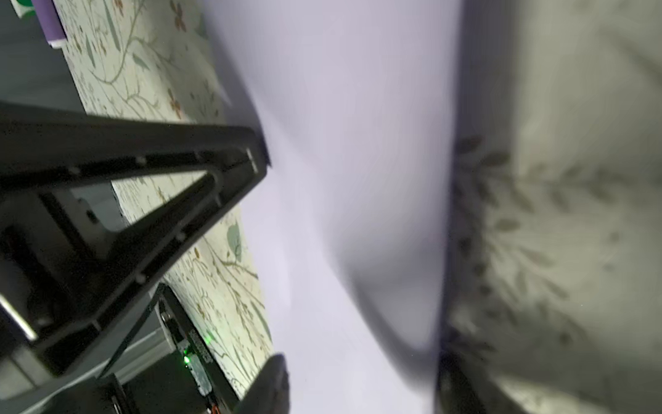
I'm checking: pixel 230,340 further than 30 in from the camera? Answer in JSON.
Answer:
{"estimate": false}
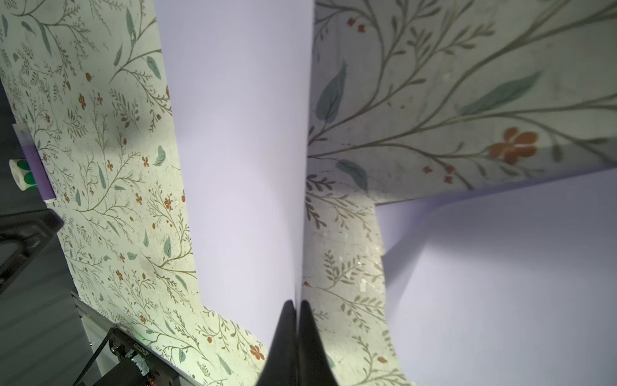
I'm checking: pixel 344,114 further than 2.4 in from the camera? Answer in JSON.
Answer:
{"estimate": true}
